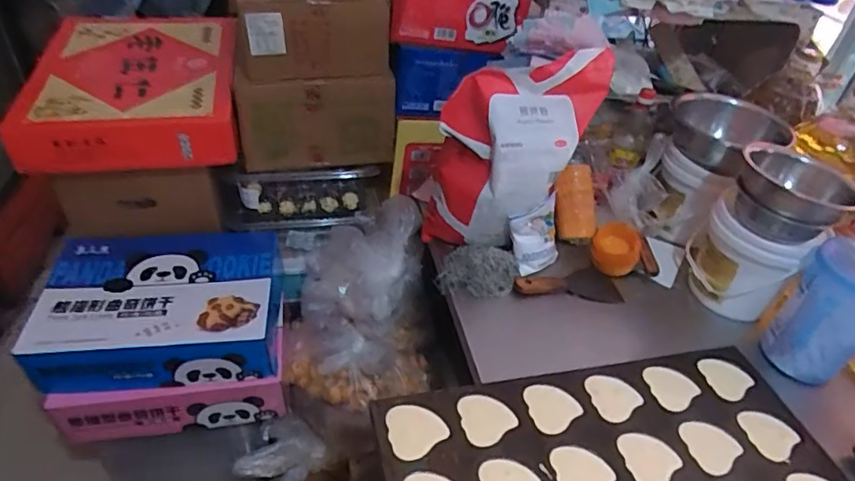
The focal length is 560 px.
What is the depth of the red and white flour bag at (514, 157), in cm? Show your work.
Opposite edges: (609, 47), (423, 240)
Physical size ≈ 45.3 cm
Size in pixels = √((609 − 423)² + (240 − 47)²) = 268 px
Depth = focal length × physical size ÷ size in pixels = 560 × 45.3 ÷ 268 = 94.7 cm
